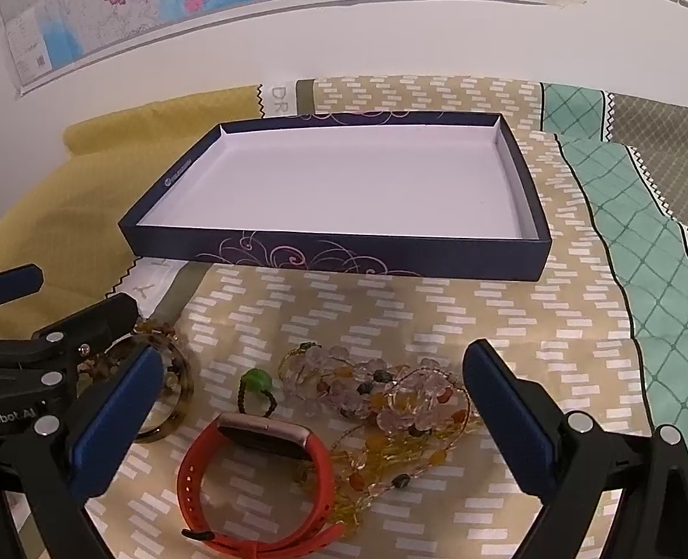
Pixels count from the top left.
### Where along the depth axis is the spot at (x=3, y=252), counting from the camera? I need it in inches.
The depth is 11.8 in.

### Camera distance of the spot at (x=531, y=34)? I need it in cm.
I'd say 31.5 cm.

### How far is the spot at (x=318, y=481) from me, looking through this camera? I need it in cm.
Estimated at 12.5 cm.

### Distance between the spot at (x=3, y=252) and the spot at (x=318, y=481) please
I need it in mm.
Close to 436 mm.

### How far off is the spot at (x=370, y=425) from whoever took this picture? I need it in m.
0.159 m.

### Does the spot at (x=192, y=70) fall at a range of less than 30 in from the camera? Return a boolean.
true

